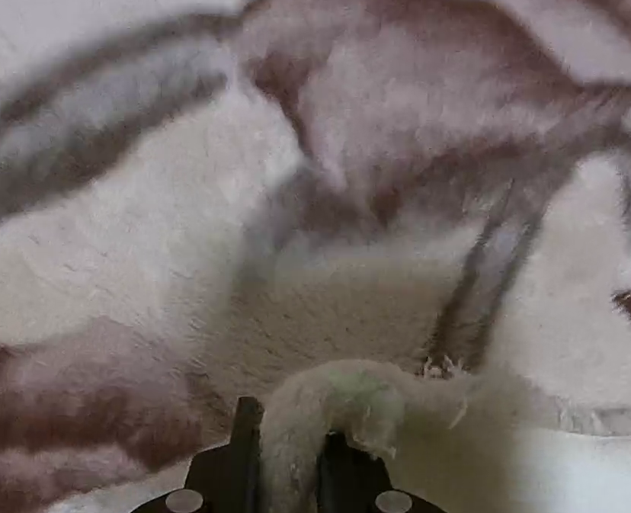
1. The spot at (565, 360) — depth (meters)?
That's 0.148 metres.
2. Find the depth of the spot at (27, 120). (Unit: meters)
It's roughly 0.195 metres from the lens.
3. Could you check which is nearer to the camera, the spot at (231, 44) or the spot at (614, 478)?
the spot at (614, 478)
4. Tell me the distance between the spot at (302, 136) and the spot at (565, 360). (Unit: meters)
About 0.131 metres apart.
